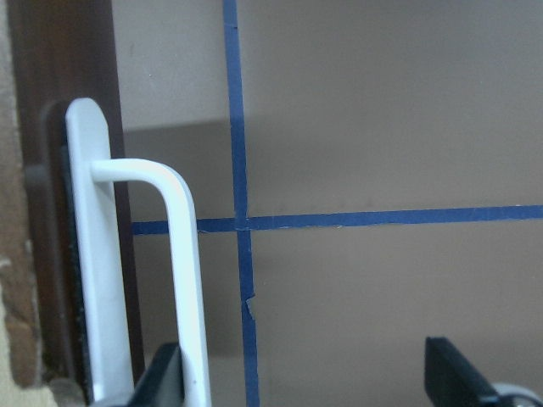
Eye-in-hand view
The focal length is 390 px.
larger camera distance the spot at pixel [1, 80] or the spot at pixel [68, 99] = The spot at pixel [68, 99]
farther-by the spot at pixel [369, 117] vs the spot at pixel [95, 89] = 132 millimeters
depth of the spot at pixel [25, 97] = 107 millimeters
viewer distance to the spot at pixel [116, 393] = 122 millimeters
